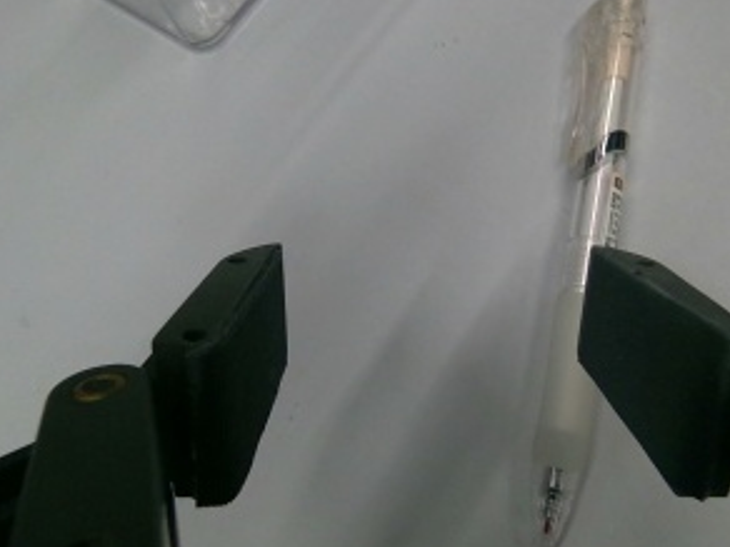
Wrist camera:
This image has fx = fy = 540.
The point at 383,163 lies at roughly 15 cm from the camera.
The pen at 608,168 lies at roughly 14 cm from the camera.
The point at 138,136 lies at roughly 17 cm from the camera.
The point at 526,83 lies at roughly 15 cm from the camera.
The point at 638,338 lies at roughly 8 cm from the camera.
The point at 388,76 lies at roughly 16 cm from the camera.
